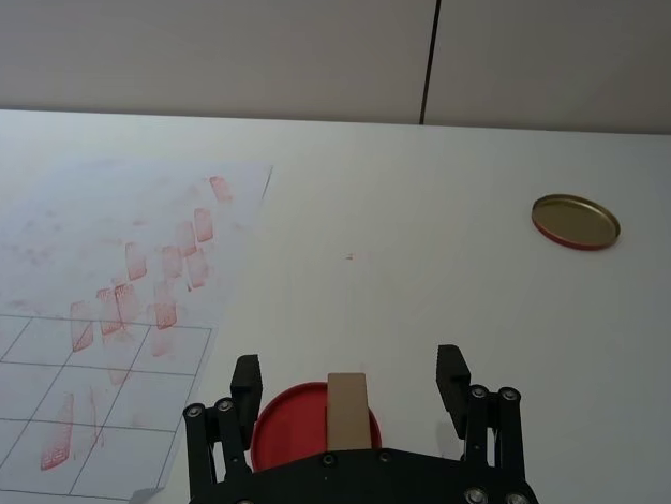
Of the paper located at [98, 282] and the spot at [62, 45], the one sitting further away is the spot at [62, 45].
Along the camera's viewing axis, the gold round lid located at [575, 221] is 347mm out.
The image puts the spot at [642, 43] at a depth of 391mm.
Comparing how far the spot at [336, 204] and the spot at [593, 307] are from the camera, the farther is the spot at [336, 204].
